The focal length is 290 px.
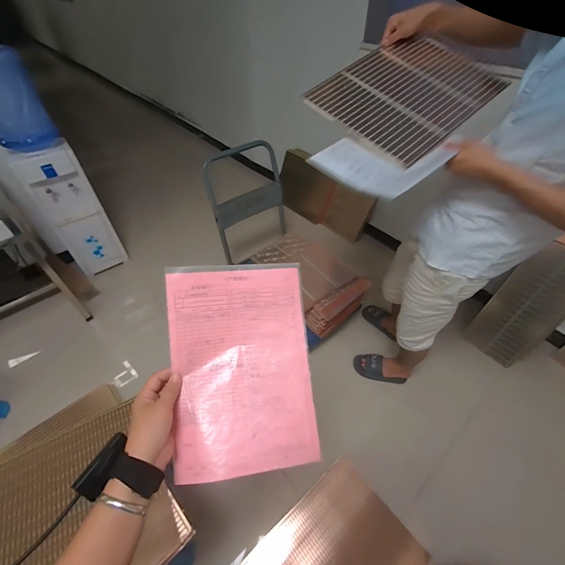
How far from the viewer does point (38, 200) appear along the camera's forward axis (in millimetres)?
1558

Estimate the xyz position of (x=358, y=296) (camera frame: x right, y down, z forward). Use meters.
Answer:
(0.397, 0.074, 1.514)

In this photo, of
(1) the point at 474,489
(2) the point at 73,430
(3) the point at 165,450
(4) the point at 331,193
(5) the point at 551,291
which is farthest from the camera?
(4) the point at 331,193

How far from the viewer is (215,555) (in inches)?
56.12

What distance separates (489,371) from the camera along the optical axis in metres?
1.503

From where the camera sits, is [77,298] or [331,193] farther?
[331,193]

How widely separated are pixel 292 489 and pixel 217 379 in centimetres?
147.9

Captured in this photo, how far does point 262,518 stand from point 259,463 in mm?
1491

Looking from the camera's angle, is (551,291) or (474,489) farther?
(551,291)

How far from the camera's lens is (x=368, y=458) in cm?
147.2

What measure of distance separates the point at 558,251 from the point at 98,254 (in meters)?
2.418

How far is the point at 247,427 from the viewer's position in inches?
16.60

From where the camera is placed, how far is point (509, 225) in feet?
2.088

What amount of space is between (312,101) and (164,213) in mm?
1722

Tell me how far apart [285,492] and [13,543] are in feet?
3.928

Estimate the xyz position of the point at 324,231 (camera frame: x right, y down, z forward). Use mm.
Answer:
(348, -429, 2434)

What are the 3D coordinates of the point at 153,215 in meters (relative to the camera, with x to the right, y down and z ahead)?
(-0.942, -0.492, 2.127)

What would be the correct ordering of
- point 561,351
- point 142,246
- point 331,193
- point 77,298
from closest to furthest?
point 561,351
point 77,298
point 142,246
point 331,193

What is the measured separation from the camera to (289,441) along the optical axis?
42.1 cm

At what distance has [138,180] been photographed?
7.743 ft

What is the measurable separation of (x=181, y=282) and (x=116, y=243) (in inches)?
66.49

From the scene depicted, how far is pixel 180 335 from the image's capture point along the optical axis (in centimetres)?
44.5

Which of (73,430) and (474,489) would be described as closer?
(73,430)
